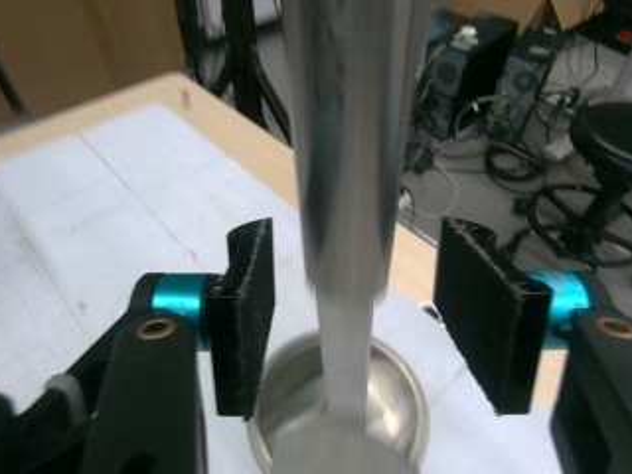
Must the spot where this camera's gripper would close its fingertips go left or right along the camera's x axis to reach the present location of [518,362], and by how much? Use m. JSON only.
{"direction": "right", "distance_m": 0.028}

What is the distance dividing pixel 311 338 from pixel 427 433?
0.410 ft

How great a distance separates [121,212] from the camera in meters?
0.512

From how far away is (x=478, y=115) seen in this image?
5.477 feet

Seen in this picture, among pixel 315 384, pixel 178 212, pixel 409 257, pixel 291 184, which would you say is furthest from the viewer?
pixel 291 184

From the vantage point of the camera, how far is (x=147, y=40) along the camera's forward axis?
1856 millimetres

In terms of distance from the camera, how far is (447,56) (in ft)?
4.932

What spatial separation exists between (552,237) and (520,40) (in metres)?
0.810

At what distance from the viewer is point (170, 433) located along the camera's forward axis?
4.9 centimetres

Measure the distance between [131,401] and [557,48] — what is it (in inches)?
72.93

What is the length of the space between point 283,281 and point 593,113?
3.260 ft

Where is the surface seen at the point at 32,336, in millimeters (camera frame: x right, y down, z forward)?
(-267, 94, 399)

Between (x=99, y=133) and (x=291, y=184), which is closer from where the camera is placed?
(x=291, y=184)

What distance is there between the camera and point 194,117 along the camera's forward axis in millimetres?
671

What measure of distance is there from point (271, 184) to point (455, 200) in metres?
1.096

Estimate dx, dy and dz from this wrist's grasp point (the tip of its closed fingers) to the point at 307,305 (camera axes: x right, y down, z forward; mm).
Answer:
(-17, 61, 312)

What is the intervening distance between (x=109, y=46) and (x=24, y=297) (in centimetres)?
168.2

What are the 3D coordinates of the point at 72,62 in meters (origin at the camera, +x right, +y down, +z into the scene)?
(-0.980, -0.703, 1.702)

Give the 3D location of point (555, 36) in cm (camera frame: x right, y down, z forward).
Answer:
(89.2, -74.6, 159.3)

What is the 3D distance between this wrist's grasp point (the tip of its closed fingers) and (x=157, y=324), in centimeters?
5.5

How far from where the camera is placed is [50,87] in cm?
169.6

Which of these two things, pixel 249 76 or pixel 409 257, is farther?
pixel 249 76

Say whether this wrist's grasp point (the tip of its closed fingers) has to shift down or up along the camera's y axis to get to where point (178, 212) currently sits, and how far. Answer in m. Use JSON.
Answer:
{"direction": "up", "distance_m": 0.036}

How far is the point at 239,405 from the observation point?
0.264 ft

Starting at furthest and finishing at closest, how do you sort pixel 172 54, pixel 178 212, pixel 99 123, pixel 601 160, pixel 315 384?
pixel 172 54, pixel 601 160, pixel 99 123, pixel 178 212, pixel 315 384

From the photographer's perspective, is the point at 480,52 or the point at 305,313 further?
the point at 480,52

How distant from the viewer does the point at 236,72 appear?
4.853 feet
